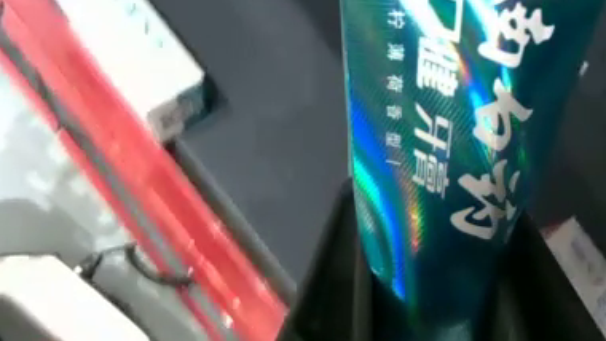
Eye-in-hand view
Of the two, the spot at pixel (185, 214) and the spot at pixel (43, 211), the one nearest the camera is the spot at pixel (185, 214).
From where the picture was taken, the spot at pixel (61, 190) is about 1210 mm away.
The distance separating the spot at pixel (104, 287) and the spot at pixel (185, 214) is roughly 948 mm.
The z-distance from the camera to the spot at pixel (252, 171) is 358 mm.
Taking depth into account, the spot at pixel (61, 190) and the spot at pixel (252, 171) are 981 mm apart.
